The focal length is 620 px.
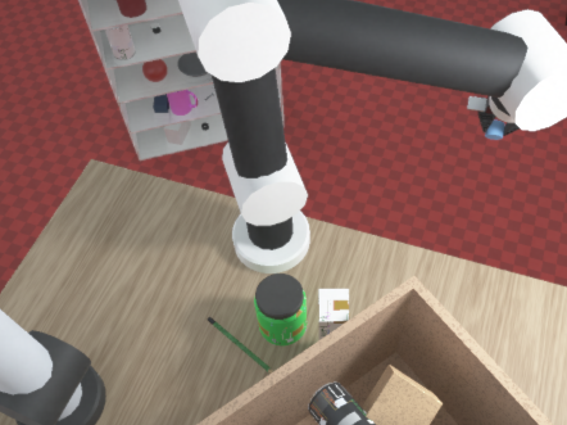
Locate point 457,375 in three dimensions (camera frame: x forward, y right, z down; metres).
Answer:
(0.819, 0.235, 0.220)

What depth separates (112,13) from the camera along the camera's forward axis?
180.3 centimetres

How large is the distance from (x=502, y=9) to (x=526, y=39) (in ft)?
6.780

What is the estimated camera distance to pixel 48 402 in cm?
83.4

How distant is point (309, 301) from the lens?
104.0cm

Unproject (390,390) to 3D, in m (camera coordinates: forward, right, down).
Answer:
(0.724, 0.128, 0.212)

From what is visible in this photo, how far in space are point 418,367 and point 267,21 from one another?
0.560 metres

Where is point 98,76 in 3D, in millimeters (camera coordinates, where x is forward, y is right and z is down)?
(2488, -728, -534)

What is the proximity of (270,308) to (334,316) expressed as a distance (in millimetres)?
129

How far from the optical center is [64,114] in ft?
7.793

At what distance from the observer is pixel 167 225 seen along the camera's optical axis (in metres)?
1.143

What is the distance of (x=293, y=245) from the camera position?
1063 millimetres

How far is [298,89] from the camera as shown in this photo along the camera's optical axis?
7.868 ft

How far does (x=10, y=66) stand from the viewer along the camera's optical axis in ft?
8.345

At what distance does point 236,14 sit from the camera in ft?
2.111
